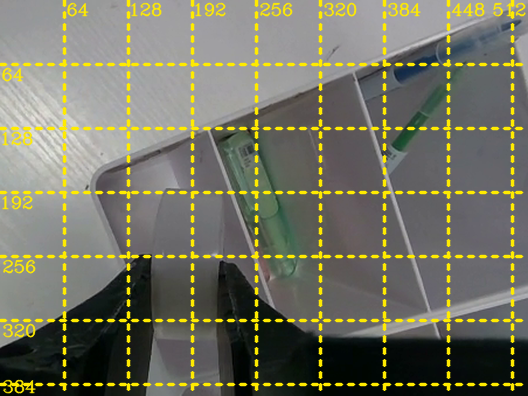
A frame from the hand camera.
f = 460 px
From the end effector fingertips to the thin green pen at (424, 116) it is 114 millimeters.
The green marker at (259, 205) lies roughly 111 millimeters from the fingertips.
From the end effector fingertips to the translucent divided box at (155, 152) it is 56 millimeters.
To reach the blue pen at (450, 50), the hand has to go right.
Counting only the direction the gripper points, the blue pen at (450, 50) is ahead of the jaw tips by 60 millimeters.
